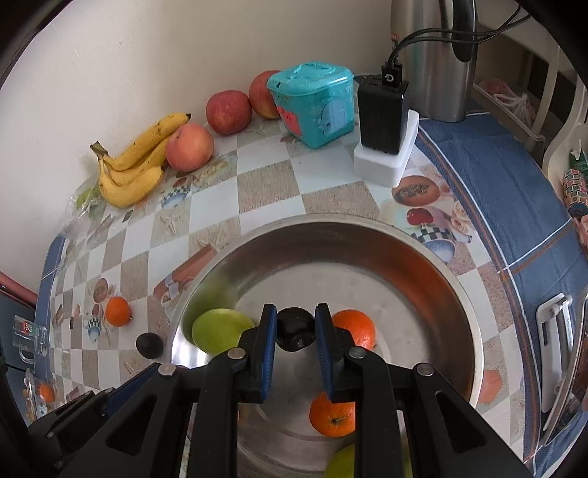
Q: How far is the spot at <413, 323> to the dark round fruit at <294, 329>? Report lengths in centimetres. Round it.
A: The actual distance between the spot at <413, 323> and the dark round fruit at <294, 329> is close to 9 centimetres.
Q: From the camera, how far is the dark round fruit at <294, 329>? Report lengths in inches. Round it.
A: The z-distance from the camera to the dark round fruit at <294, 329> is 5 inches.
